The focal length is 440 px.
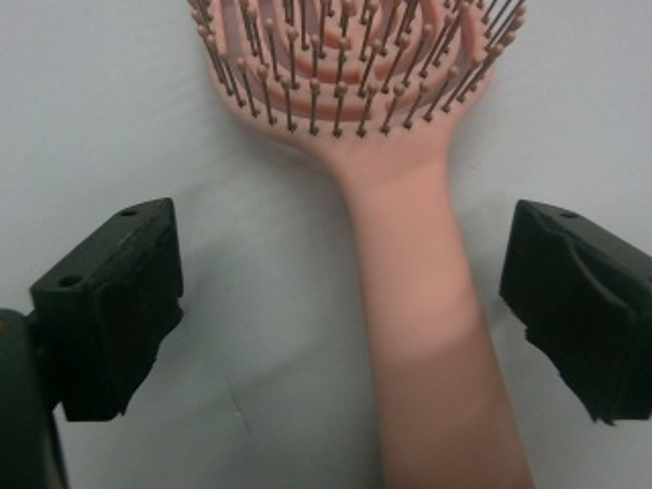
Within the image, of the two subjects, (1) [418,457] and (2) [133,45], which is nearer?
(1) [418,457]

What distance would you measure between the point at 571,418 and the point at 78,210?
0.414 feet

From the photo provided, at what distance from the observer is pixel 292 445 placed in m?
0.098

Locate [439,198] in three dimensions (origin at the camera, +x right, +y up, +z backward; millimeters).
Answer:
(23, 9, -90)

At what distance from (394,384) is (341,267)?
0.111ft

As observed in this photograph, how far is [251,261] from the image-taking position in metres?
0.106

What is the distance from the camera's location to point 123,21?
11.9 cm

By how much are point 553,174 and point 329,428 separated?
8.2 cm

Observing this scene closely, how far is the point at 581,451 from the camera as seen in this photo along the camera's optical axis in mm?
99

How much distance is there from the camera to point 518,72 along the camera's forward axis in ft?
0.386

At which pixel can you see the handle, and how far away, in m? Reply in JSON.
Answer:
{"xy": [420, 316], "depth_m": 0.082}

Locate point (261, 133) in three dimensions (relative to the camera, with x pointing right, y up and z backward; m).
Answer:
(-0.015, 0.026, -0.102)

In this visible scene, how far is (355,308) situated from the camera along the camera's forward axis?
4.11 inches

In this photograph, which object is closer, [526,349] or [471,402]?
[471,402]

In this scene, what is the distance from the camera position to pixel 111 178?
0.110 metres

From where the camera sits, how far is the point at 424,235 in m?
0.087
